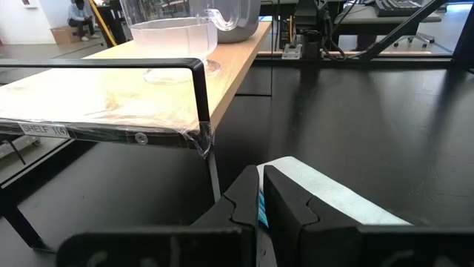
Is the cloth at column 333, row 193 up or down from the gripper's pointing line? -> down
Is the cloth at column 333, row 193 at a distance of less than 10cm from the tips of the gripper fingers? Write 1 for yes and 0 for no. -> 0
